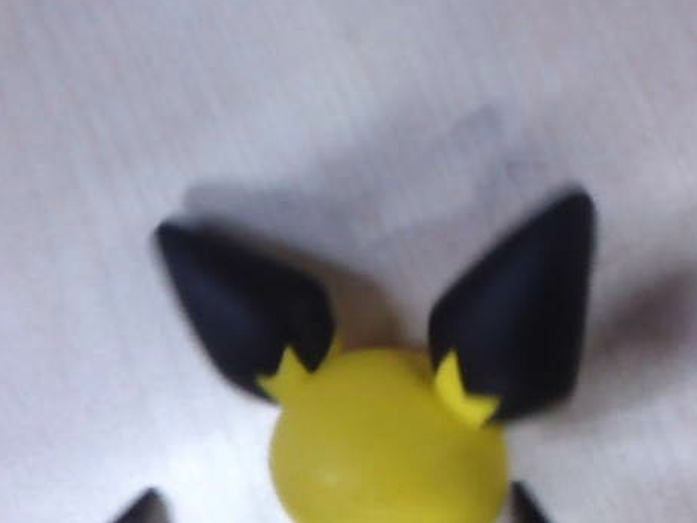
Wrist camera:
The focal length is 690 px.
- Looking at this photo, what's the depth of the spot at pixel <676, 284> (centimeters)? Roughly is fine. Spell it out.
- ten centimetres
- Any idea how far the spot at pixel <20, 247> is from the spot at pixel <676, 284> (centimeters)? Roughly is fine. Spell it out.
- eleven centimetres
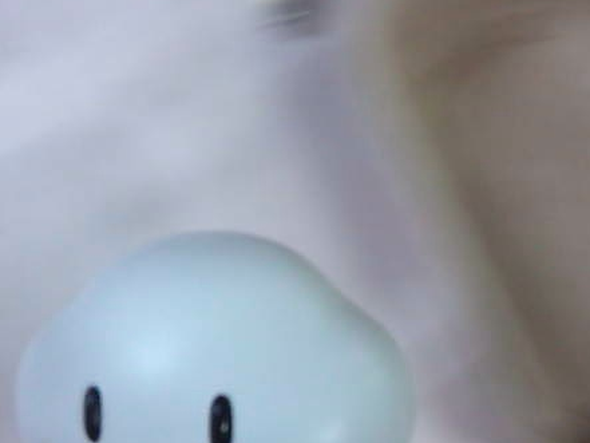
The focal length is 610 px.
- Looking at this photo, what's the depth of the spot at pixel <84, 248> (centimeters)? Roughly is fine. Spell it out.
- nineteen centimetres
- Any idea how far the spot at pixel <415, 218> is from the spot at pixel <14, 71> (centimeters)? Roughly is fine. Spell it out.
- fourteen centimetres
